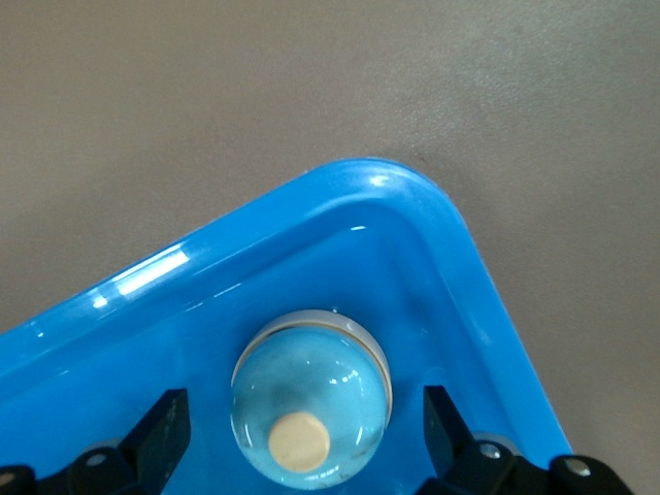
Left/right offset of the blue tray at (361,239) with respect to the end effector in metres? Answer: Right by 0.023 m.
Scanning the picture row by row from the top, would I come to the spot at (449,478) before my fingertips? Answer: No.
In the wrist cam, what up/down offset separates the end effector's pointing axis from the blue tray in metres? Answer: Up by 0.063 m.
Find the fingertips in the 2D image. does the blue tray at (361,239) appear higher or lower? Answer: Higher.
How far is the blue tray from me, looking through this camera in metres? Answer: 0.161 m.
